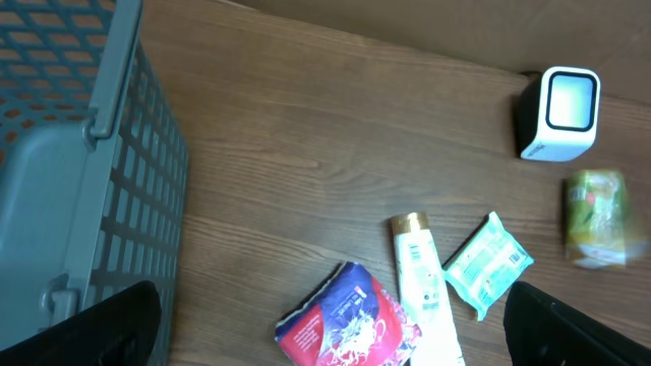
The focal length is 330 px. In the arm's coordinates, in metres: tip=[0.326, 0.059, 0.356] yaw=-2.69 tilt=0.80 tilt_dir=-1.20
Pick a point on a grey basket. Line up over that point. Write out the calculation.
Grey basket: at (94, 148)
Spot straight below the gripper: (301, 299)
Error right in the image ≈ -0.134 m
Error up in the image ≈ 0.085 m
Image right, in the arm's axes = (cos(yaw), sin(yaw)) = (cos(-2.69), sin(-2.69)) = (-0.900, -0.436)
Image up, in the arm's axes = (-sin(yaw), cos(yaw)) = (0.436, -0.900)
Move = error right × image right + error up × image up = -0.134 × (-0.900, -0.436) + 0.085 × (0.436, -0.900) = (0.158, -0.018) m
Goal = tip + move = (0.326, 0.059) + (0.158, -0.018) = (0.484, 0.041) m
Distance to move = √(0.158² + (-0.018)²) = 0.159 m
Lined up before moving (within 0.02 m)? 0.159 ≥ 0.02, so no
